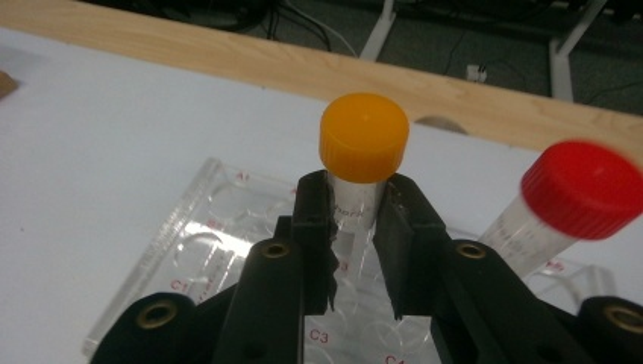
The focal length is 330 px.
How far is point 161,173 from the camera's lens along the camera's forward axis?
223 millimetres

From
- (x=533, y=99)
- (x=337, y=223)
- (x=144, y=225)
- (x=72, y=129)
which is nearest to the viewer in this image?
(x=337, y=223)

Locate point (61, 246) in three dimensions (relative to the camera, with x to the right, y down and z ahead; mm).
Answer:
(-151, 38, 190)

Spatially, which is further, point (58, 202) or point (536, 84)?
point (536, 84)

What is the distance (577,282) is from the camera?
0.610ft

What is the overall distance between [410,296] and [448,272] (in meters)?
0.02

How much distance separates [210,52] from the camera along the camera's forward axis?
0.34 meters

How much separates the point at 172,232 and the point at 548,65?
163.8cm

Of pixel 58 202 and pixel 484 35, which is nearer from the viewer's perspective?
pixel 58 202

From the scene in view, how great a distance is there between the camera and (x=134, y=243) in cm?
19.2

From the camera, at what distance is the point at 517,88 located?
126.6 cm

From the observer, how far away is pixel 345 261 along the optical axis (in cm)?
9.3

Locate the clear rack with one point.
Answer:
(188,251)

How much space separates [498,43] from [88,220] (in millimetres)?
1687

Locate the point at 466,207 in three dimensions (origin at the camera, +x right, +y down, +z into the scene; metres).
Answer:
(0.094, 0.017, 0.213)

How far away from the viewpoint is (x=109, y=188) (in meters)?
0.21

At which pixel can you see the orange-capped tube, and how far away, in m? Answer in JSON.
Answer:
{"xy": [363, 152], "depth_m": 0.059}

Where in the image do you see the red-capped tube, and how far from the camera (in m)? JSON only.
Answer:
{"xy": [577, 197], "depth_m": 0.066}

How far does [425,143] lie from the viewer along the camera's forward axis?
0.804ft
